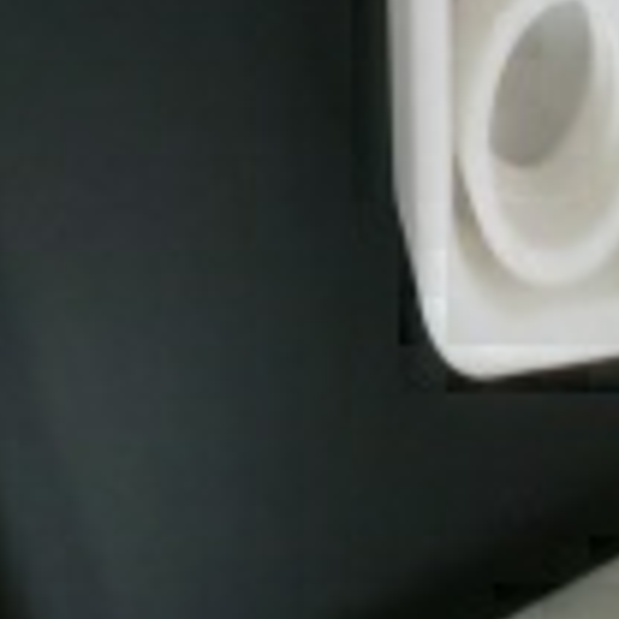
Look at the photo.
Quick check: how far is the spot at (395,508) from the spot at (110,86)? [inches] roughly 3.3 inches
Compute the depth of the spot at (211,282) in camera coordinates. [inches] Depth: 8.0 inches.
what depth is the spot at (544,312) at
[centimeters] 17.2 centimeters, roughly.
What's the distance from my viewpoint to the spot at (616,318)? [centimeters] Around 17.4 centimeters.
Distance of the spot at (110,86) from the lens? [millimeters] The depth is 191 millimeters.
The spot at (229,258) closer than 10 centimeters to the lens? Nope.
